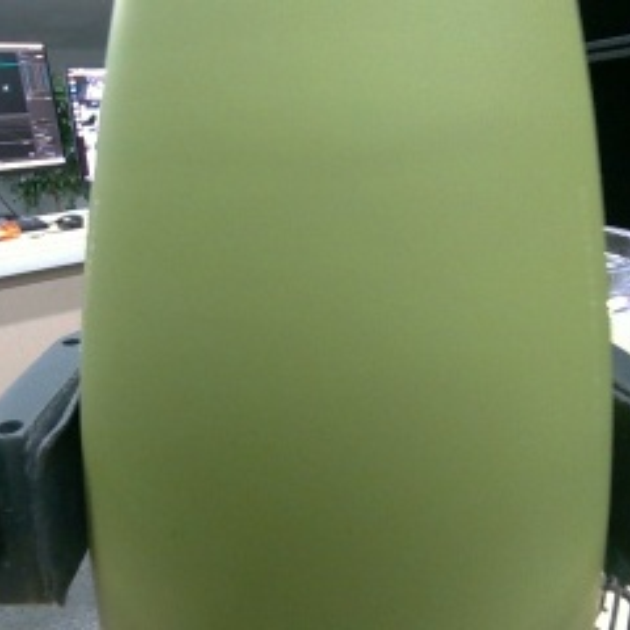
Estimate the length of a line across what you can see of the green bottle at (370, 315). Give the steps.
Physical size ≈ 5.7 cm
Opposite edges: (85, 315), (605, 315)
Size in pixels = 605 - 85 = 520 px
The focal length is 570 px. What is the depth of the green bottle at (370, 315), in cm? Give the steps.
Distance = focal length × physical size / size in pixels = 570 × 5.7 / 520 = 6.2 cm
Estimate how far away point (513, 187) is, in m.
0.06
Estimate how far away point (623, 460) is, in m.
0.08
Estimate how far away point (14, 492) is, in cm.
6.9
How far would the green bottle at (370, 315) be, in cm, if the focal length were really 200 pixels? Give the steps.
Distance = focal length × physical size / size in pixels = 200 × 5.7 / 520 = 2.2 cm
